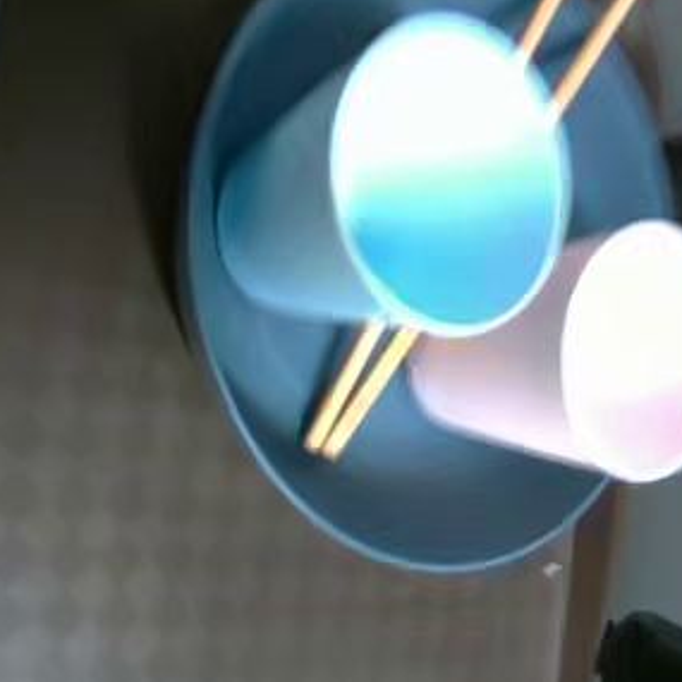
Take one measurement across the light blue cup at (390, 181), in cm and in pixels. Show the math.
True size ≈ 7.5 cm
Edge pixels: (314, 90), (505, 320)
Size in pixels = sqrt((505 - 314)^2 + (320 - 90)^2) = 299 px
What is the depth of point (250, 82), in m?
0.224
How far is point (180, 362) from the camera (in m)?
0.250
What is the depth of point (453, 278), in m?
0.216
